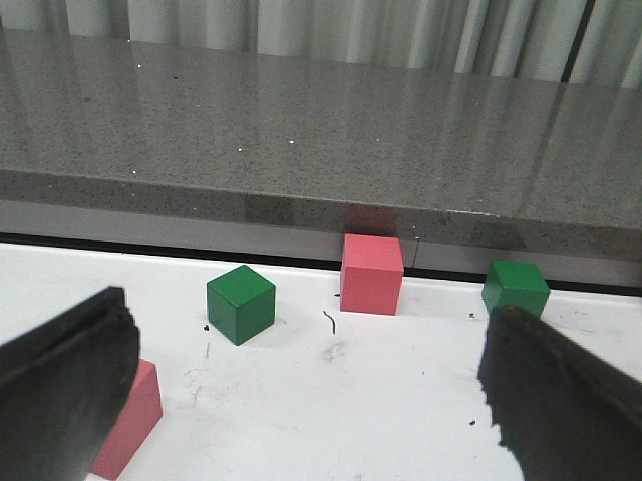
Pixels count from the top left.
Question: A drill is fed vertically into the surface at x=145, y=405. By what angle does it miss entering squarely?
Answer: 90°

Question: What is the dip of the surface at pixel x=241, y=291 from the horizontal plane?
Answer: 1°

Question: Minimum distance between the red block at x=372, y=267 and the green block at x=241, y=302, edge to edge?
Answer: 70 mm

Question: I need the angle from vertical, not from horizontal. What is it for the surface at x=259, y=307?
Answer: 3°

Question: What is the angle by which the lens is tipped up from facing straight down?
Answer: 56°

